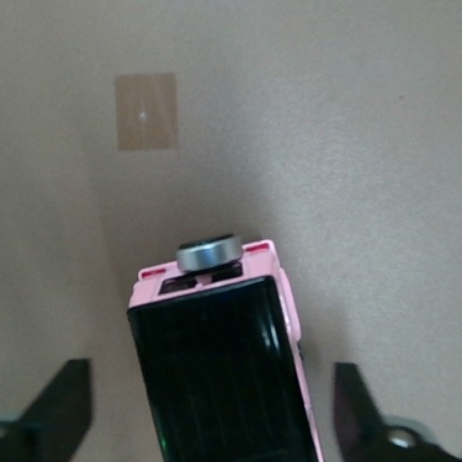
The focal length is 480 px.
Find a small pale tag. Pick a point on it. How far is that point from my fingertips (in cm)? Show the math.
Where the fingertips would meet: pixel (216, 380), depth ~ 16.4 cm
Small pale tag: pixel (144, 94), depth ~ 18.3 cm
Forward = object depth - fingertip depth = 18.3 - 16.4 = 1.9 cm
Right of the fingertips ~ -2.9 cm
Down from the fingertips ~ -10.3 cm
Distance = sqrt(forward**2 + right**2 + down**2) = sqrt(1.9**2 + (-2.9)**2 + (-10.3)**2) = 10.9 cm
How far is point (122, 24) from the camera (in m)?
0.18
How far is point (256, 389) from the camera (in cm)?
12.6
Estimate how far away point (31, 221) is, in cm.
18.2
